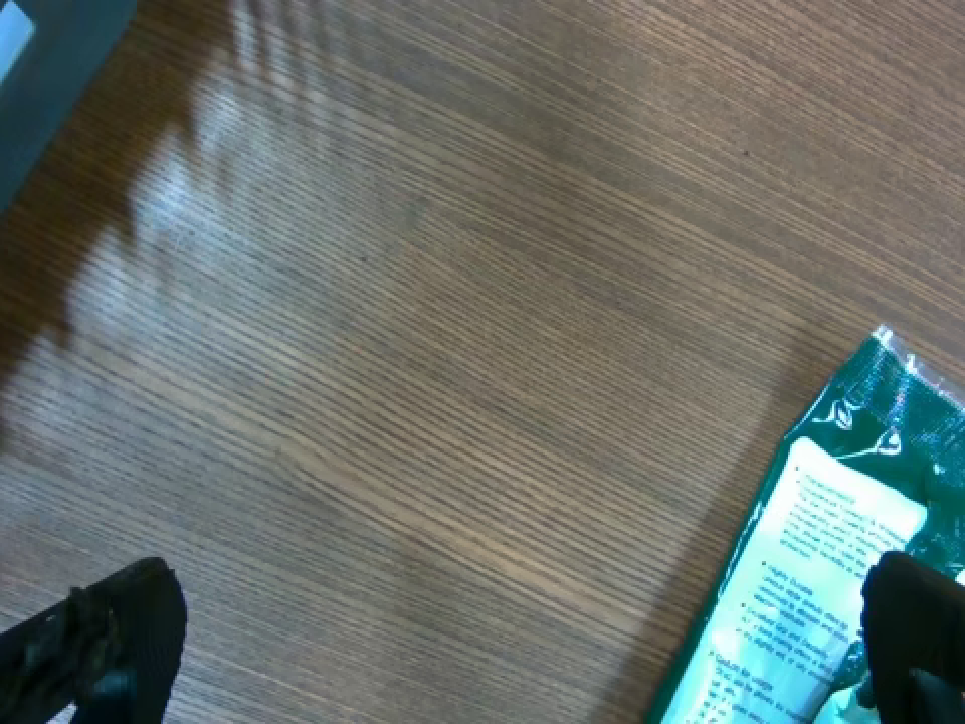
**Question:** Suppose you drive the end effector forward by 19 cm. Would you still come up short of the green packet?
A. No B. Yes
**Answer:** A. No

**Question:** The green packet sits on which side of the fingers, left or right?
A. right B. left
**Answer:** A. right

